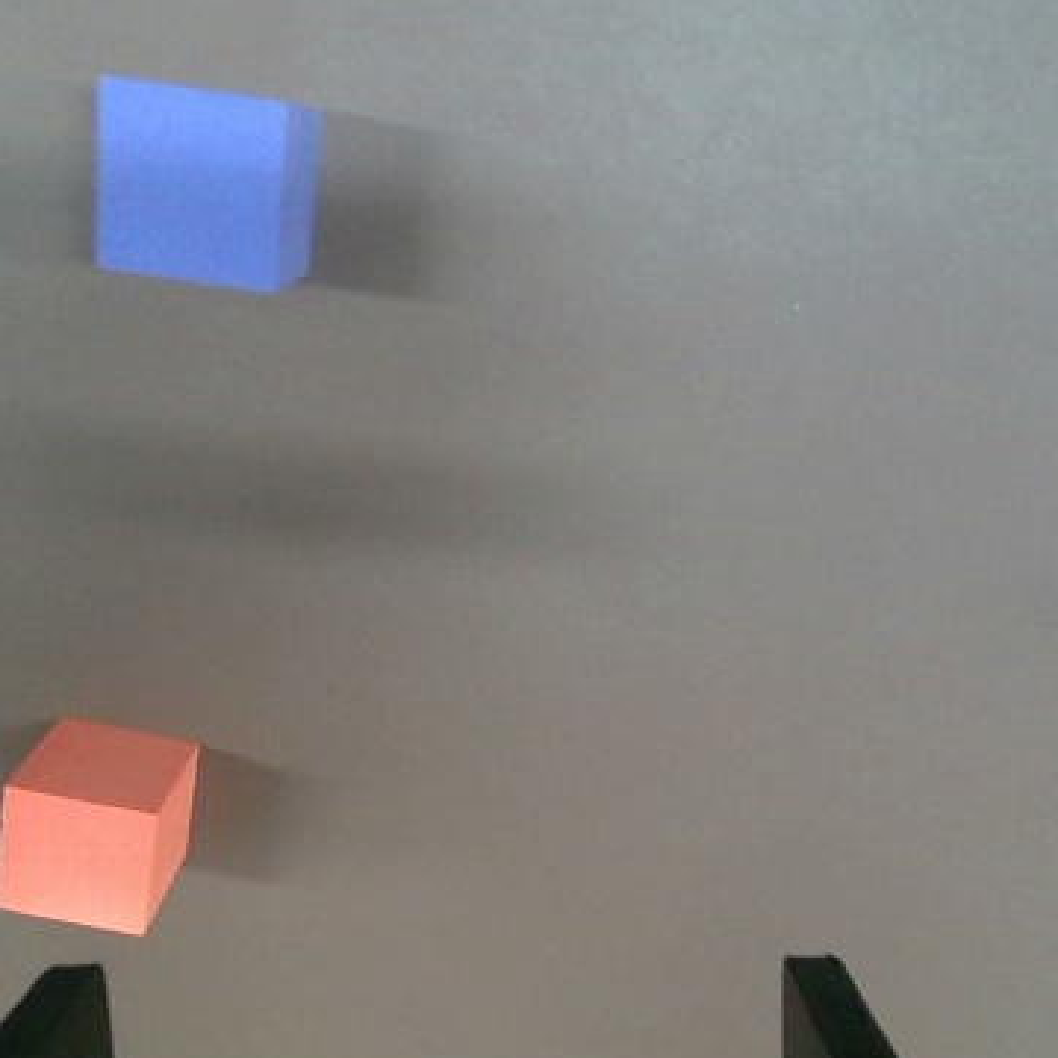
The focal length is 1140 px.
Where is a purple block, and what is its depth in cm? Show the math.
Position in the image: (198, 175)
Edges: (94, 170), (315, 203)
Size in the image = √((315 − 94)² + (203 − 170)²) = 223 px
Real size ≈ 7.4 cm
Depth = focal length × real size / size in the image = 1140 × 7.4 / 223 = 37.8 cm
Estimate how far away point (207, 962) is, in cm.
55.0
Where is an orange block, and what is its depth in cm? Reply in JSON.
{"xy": [98, 823], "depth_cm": 45.2}
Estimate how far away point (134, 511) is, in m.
0.468
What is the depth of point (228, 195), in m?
0.366
